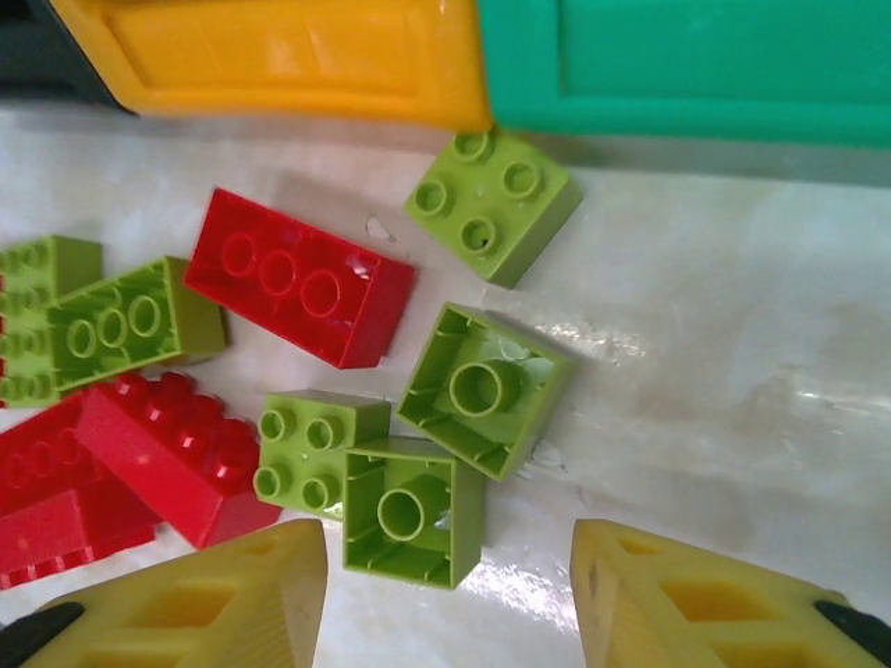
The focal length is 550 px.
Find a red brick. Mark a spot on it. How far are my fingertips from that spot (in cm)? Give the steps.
Where the fingertips would meet: pixel (449, 546), depth ≈ 9.3 cm
Red brick: pixel (300, 279), depth ≈ 15.2 cm
Forward = object depth - fingertip depth = 15.2 - 9.3 = 5.9 cm
Right of the fingertips ≈ -4.1 cm
Down from the fingertips ≈ -5.2 cm
Straight-line distance = √(forward² + right² + down²) = √(5.9² + (-4.1)² + (-5.2)²) = 8.9 cm
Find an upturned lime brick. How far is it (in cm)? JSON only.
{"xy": [483, 391], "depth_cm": 13.7}
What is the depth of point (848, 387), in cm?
11.8
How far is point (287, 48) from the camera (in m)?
0.130
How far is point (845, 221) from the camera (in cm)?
11.9
